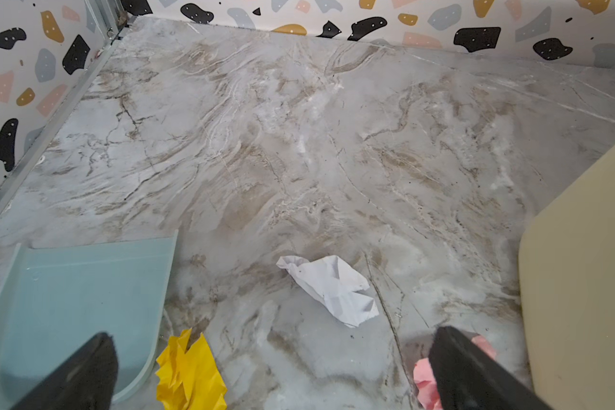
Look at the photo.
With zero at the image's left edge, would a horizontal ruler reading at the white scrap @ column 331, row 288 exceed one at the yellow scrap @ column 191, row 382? Yes
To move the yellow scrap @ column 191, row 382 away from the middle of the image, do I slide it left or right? Left
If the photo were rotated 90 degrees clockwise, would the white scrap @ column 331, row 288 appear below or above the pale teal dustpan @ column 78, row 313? Below
